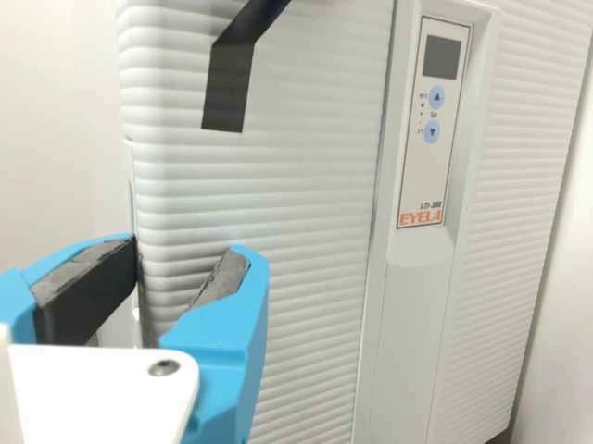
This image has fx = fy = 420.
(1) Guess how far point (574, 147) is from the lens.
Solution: Approximately 11 in
